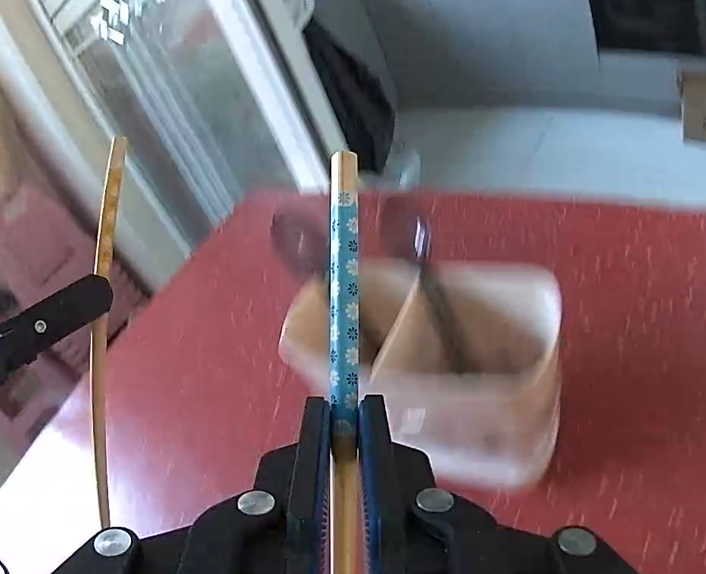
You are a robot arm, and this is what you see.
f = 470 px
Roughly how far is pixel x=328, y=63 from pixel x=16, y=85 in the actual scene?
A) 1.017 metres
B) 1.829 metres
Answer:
A
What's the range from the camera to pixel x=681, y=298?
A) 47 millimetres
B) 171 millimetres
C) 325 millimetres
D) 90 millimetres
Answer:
C
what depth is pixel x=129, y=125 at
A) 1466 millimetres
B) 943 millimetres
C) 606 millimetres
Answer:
B
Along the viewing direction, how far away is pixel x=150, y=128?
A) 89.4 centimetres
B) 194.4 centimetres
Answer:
A
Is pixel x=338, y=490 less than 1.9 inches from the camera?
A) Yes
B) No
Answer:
B
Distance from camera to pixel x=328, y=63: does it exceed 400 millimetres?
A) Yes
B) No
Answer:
A
